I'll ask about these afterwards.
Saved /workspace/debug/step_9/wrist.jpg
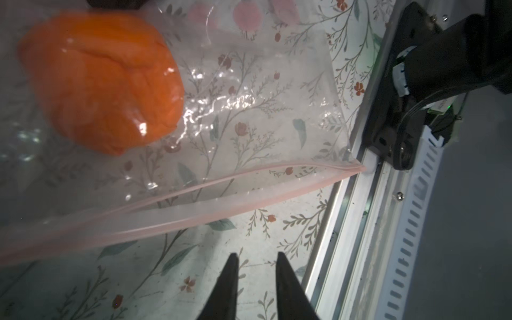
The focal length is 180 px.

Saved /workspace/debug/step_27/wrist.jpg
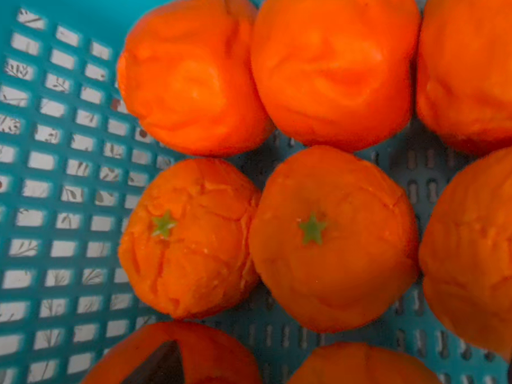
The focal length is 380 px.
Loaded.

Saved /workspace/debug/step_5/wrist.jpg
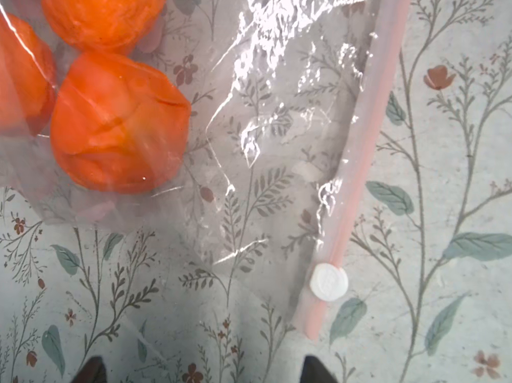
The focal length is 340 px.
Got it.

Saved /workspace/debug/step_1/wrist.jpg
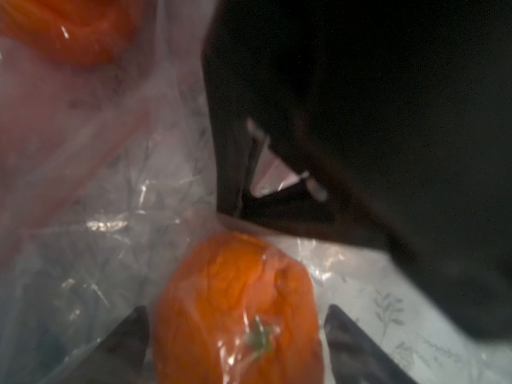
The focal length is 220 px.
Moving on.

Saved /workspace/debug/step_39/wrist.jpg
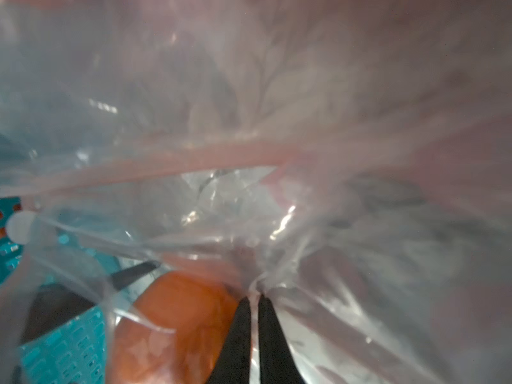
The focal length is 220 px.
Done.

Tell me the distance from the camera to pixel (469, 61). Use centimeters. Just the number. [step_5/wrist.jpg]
17.8
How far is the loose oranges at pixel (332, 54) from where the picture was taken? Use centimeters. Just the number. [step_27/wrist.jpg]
12.2
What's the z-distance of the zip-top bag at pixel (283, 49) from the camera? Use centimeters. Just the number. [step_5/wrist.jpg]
20.4
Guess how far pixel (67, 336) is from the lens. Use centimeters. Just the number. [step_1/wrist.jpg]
10.0
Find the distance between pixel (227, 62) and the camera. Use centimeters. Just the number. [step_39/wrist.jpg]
6.4
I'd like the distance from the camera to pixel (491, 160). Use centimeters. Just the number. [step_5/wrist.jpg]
17.3
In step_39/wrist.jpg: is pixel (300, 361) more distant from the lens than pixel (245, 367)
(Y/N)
Y
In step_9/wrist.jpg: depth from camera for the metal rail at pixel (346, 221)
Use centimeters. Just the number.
18.6
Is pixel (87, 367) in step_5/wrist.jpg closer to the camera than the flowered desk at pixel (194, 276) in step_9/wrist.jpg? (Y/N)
Y
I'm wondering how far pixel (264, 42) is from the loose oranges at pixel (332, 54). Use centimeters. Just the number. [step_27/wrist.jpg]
2.8
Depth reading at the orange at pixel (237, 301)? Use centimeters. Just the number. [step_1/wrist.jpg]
7.7
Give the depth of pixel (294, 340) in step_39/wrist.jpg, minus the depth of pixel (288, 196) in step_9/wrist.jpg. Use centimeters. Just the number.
-6.5
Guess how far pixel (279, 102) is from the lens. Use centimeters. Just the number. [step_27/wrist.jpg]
14.0
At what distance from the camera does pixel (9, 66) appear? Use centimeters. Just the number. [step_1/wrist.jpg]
11.3
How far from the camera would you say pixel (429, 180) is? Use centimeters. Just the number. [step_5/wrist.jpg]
17.8
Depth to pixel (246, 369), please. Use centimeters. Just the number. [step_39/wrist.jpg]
6.6
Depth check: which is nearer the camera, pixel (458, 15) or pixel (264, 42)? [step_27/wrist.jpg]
pixel (458, 15)
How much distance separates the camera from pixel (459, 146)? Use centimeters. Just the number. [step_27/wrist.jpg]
13.4
